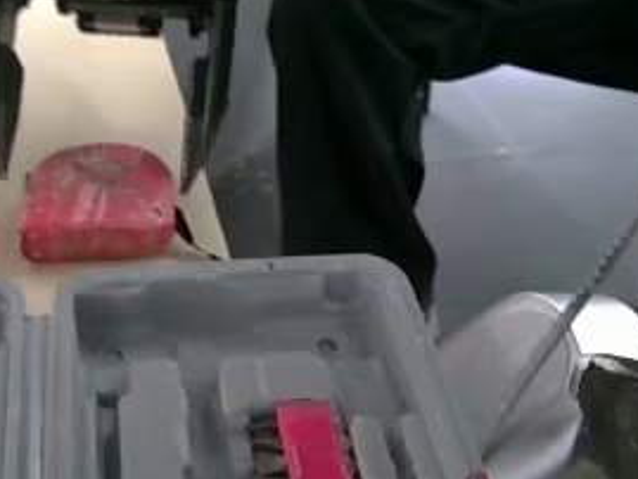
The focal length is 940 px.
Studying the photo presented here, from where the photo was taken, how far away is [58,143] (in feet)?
1.282

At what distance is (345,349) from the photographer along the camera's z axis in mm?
297

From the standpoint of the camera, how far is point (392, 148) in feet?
3.529

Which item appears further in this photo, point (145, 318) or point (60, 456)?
point (145, 318)

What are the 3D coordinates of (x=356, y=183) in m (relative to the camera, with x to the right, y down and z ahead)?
(0.040, -0.062, 1.090)

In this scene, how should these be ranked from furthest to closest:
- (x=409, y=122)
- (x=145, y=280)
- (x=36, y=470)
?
(x=409, y=122)
(x=145, y=280)
(x=36, y=470)

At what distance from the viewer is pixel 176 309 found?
30.1 centimetres

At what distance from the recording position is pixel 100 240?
0.333 meters

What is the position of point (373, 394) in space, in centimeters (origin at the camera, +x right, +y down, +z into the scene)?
(1.6, 4.6, 28.2)

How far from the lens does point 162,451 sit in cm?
24.8

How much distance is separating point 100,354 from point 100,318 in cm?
1.6

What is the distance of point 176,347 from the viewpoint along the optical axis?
29.3 centimetres

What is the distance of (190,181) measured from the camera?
0.364m

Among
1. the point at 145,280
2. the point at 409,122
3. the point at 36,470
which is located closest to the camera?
the point at 36,470

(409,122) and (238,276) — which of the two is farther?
(409,122)

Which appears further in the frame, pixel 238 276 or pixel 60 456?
pixel 238 276

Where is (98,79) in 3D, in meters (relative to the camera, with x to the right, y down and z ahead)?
(-0.103, -0.075, 0.433)

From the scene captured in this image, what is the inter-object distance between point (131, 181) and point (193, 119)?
0.108 feet

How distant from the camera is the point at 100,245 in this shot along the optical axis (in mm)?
333

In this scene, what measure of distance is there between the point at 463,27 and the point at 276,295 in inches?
31.06

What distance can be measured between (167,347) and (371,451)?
7.5 centimetres

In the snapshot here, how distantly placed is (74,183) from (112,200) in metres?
0.017

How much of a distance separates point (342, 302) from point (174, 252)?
7.1cm
